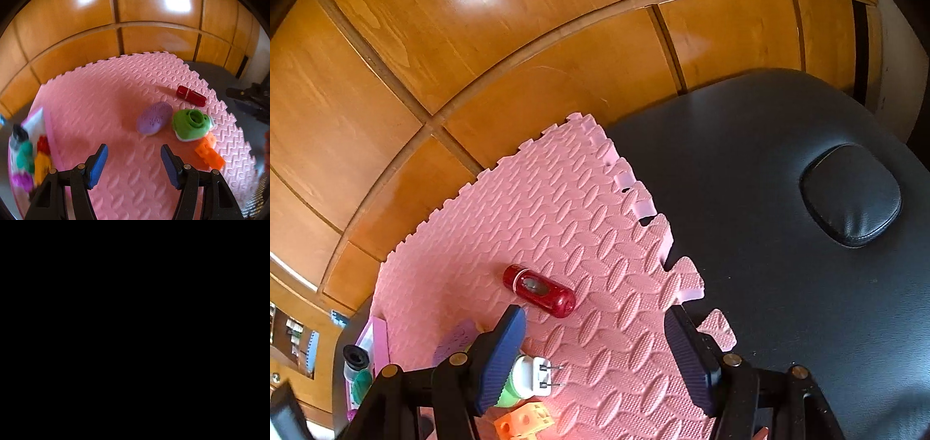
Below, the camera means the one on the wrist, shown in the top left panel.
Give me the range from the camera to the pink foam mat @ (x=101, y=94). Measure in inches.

approx. 8.8 inches

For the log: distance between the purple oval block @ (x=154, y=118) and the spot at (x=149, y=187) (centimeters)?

approx. 10.1 centimeters

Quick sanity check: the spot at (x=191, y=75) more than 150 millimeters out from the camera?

yes

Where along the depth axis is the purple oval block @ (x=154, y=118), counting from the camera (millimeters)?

approx. 153 millimeters

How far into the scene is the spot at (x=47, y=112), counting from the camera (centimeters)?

approx. 20.3 centimeters

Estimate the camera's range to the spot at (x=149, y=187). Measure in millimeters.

approx. 122 millimeters

